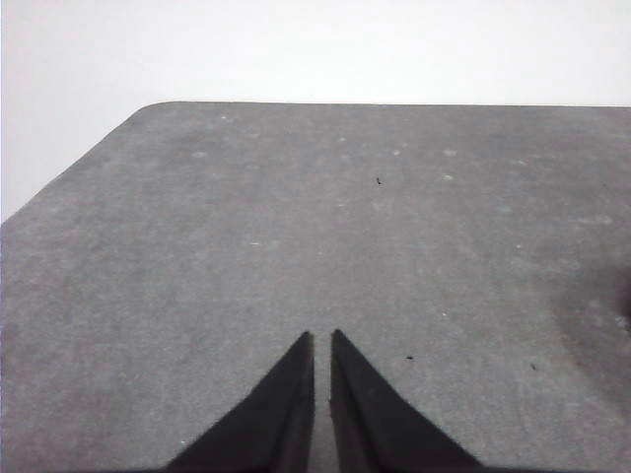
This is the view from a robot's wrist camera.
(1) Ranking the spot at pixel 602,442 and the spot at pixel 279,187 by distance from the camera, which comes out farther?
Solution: The spot at pixel 279,187
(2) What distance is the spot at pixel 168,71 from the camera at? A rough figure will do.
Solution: 687 millimeters
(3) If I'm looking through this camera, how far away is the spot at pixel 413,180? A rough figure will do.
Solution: 485 millimeters
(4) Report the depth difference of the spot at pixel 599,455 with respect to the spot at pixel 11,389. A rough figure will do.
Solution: -34 millimeters
